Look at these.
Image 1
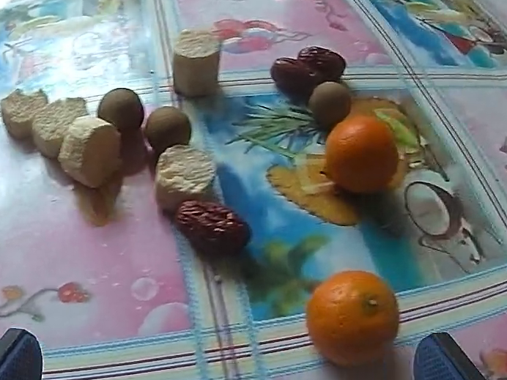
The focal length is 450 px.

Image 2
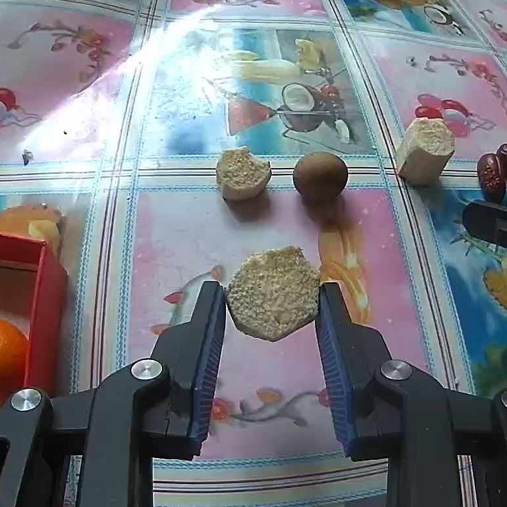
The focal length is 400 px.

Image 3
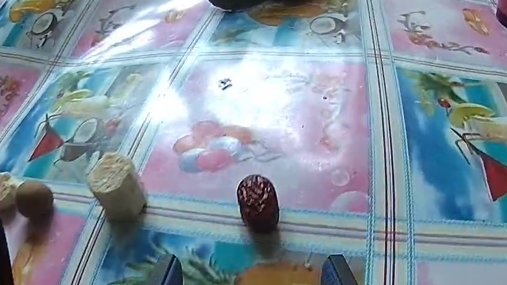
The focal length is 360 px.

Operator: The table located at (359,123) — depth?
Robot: 20.3 centimeters
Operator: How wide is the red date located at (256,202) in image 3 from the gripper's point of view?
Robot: 1.8 centimeters
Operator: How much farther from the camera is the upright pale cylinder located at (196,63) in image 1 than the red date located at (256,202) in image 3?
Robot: 5.7 centimeters
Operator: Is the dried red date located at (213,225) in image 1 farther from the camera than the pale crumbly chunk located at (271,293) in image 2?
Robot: yep
